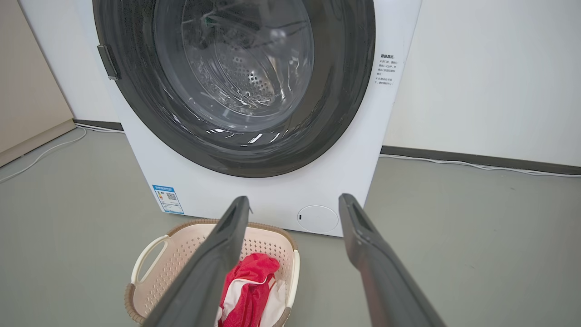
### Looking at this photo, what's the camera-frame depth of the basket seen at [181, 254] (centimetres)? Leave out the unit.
52

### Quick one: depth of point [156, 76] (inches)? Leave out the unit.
18

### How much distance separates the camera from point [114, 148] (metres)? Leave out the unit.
1.06

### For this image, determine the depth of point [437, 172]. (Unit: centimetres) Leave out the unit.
84

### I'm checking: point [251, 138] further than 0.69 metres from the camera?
No

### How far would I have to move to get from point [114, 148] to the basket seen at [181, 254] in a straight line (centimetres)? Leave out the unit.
85

